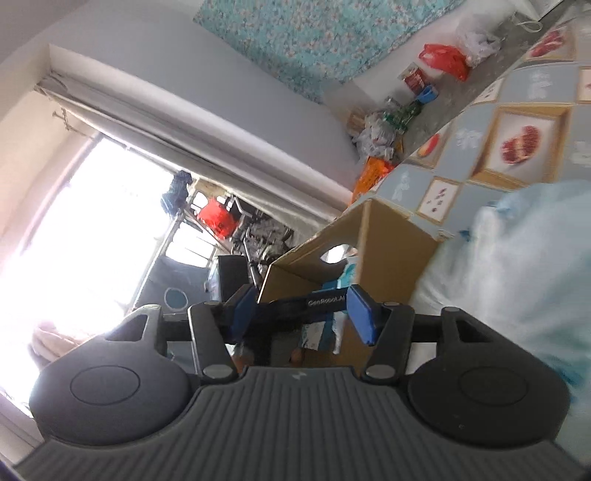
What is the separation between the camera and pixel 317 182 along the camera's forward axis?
1616mm

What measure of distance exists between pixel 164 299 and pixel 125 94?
1795 mm

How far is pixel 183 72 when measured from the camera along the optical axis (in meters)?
1.348

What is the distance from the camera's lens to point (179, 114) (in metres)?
1.427

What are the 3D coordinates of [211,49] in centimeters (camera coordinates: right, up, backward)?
(-59.7, 122.1, -146.9)

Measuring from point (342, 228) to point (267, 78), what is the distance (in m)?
1.658

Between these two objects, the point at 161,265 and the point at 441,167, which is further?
the point at 161,265

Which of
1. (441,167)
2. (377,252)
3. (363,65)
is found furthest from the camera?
(363,65)

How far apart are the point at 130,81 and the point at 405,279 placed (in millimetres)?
1769

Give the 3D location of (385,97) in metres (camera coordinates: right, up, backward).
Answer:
(0.534, 0.855, -1.548)

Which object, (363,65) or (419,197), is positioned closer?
(419,197)

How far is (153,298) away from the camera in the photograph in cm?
226.1

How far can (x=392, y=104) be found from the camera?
151.7cm

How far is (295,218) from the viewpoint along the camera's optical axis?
1.802 metres

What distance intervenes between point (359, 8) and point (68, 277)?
3.435m

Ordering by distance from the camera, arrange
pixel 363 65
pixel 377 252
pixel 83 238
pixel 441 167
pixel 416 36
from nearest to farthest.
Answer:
pixel 377 252, pixel 441 167, pixel 416 36, pixel 363 65, pixel 83 238

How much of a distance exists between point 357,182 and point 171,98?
3.988 ft

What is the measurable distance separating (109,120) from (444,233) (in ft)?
6.387

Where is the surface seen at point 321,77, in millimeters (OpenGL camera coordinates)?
(130, 997, -1574)

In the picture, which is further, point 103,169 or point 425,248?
point 103,169

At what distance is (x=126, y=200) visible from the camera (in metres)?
2.575

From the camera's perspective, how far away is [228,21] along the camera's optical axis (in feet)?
4.449

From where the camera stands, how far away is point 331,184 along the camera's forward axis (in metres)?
1.589
